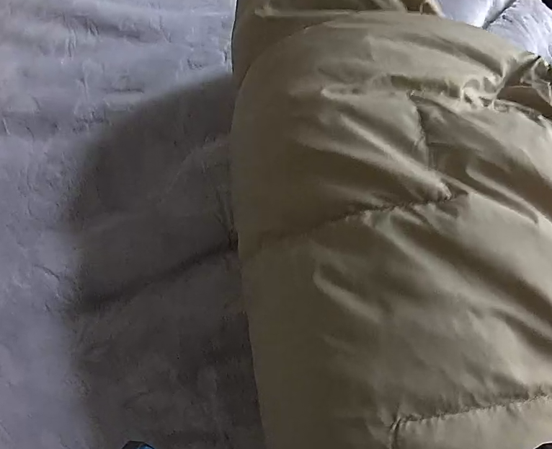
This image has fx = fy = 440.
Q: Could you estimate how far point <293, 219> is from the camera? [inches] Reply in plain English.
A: Looking through the camera, point <293, 219> is about 6.3 inches away.
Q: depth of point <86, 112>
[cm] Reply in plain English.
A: In camera coordinates, point <86, 112> has a depth of 25.5 centimeters.
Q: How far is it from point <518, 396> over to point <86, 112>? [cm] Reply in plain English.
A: Straight-line distance, point <518, 396> to point <86, 112>: 27.0 centimeters.
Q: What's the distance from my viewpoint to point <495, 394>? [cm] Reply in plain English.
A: The depth of point <495, 394> is 11.6 centimeters.
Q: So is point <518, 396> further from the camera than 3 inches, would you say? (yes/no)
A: Yes
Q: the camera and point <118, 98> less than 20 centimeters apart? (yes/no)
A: No
